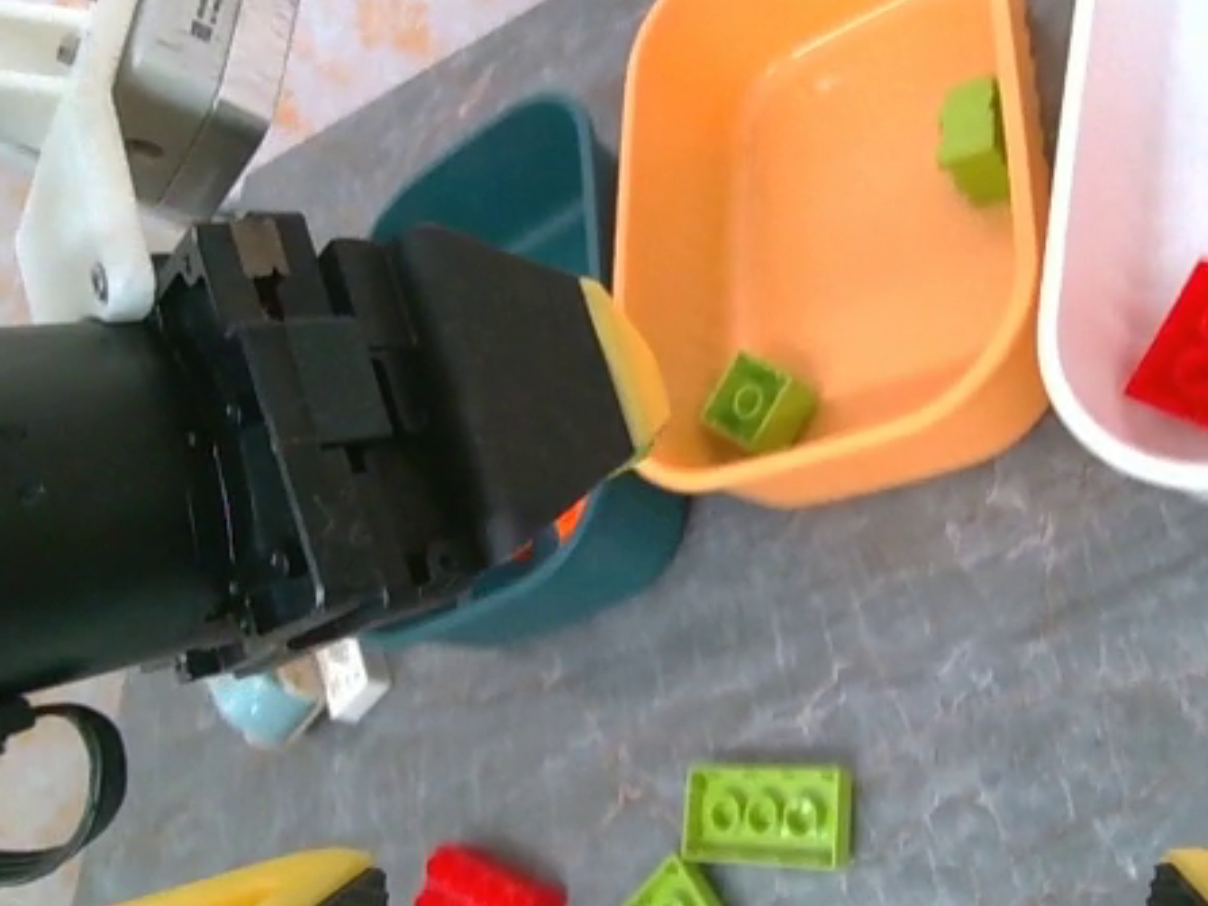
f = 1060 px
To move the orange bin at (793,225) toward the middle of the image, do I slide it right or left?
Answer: Left
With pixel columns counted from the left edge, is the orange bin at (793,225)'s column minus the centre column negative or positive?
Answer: Positive
